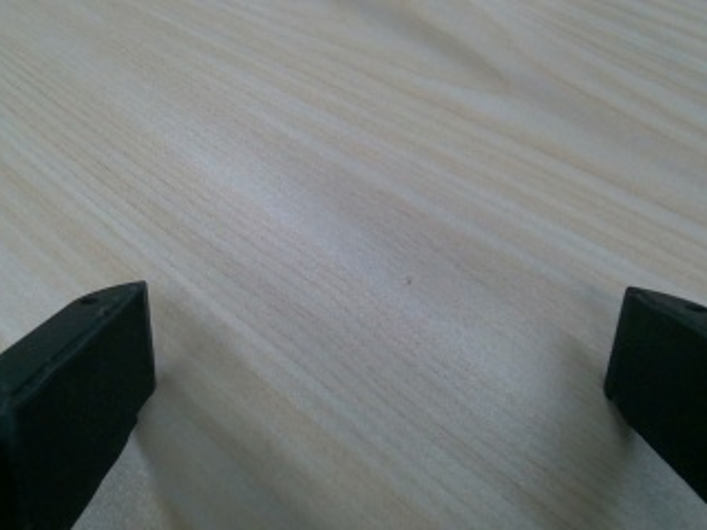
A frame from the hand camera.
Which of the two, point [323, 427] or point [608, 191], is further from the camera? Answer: Probably point [608, 191].
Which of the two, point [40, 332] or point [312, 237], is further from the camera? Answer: Probably point [312, 237].
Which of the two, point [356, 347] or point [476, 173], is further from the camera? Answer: Probably point [476, 173].
